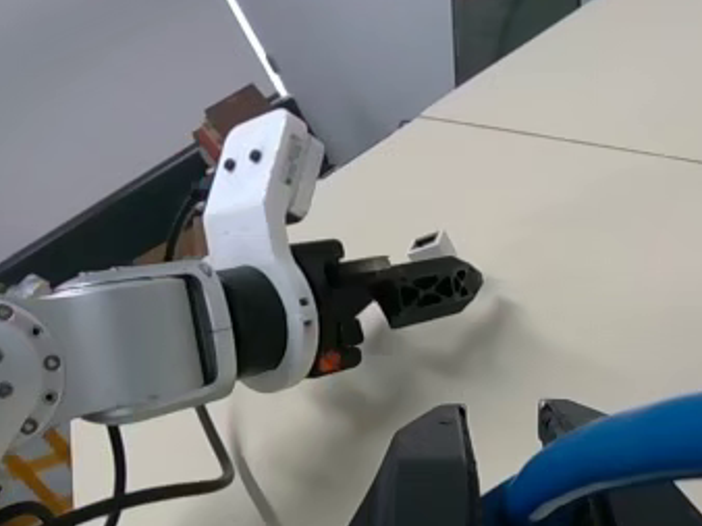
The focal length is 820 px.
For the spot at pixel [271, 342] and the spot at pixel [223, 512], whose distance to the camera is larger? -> The spot at pixel [223, 512].
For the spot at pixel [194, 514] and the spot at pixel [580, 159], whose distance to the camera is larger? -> The spot at pixel [580, 159].
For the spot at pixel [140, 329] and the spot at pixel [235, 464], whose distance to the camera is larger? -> The spot at pixel [235, 464].
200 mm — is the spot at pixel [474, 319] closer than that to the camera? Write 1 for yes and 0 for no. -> 0
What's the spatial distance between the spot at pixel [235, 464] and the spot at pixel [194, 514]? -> ~34 mm.
